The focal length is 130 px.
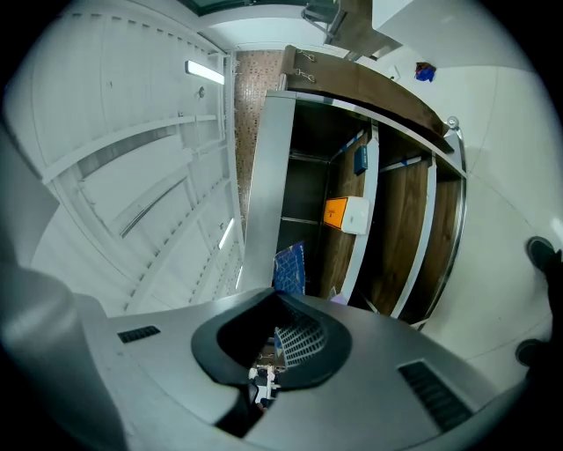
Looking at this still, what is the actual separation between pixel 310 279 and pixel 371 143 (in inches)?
29.37

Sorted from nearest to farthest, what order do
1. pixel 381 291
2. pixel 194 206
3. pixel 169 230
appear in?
pixel 381 291 → pixel 169 230 → pixel 194 206

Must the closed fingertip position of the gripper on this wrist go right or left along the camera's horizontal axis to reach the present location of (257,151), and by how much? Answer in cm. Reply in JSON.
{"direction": "left", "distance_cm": 4.5}

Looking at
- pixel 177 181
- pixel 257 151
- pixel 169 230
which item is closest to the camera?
pixel 257 151

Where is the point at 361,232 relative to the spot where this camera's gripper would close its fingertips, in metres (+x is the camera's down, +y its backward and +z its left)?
(-0.029, -0.203, -0.220)

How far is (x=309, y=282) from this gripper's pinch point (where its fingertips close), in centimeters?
73.5

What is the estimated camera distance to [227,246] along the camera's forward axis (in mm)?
4604

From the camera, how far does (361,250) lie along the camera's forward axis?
13.35 inches

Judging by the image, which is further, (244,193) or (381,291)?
(244,193)

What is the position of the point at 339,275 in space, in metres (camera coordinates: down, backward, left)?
(0.179, -0.418, -0.205)

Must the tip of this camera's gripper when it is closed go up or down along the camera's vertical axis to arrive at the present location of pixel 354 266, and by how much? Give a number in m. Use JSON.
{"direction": "down", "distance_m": 0.073}

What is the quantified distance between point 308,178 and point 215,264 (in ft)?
12.811

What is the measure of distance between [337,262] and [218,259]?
4.209m

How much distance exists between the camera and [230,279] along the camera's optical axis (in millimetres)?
5131

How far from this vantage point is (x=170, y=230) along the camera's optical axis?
1963 mm

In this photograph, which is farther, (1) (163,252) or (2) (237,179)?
(2) (237,179)

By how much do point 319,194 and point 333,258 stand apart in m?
0.382

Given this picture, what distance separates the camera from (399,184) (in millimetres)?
476

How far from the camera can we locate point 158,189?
1372mm

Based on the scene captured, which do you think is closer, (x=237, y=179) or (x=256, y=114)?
(x=256, y=114)

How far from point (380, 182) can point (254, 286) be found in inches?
31.39

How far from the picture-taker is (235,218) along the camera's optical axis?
4.537m

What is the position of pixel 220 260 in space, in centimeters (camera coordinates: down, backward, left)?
(122.0, -409.9, 196.0)

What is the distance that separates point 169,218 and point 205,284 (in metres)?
2.073

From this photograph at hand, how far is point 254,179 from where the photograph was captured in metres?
0.293

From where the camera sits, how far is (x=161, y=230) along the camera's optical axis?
5.716 feet

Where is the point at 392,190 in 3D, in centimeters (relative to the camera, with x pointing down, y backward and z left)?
(-16.0, -52.2, -55.4)
